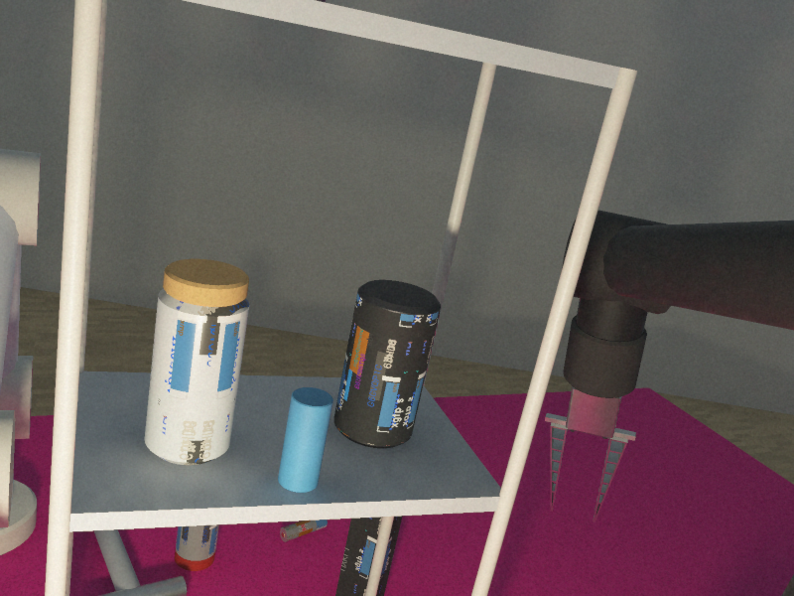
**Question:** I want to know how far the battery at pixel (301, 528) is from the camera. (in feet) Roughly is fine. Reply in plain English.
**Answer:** That's 3 feet.

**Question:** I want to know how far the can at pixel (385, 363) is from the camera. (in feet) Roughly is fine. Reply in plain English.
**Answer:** That's 2 feet.

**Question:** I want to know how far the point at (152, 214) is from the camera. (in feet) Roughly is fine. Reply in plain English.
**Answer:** That's 10 feet.

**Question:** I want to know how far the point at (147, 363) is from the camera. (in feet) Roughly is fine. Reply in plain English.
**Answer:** That's 9 feet.

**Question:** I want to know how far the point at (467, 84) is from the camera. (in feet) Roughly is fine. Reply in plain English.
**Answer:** That's 10 feet.

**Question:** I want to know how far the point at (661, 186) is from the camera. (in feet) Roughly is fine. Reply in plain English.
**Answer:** That's 10 feet.

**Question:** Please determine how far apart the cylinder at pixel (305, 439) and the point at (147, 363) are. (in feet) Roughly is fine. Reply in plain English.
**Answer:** Close to 8 feet.

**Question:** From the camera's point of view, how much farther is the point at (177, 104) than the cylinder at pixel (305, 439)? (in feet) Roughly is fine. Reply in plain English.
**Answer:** Close to 8 feet.

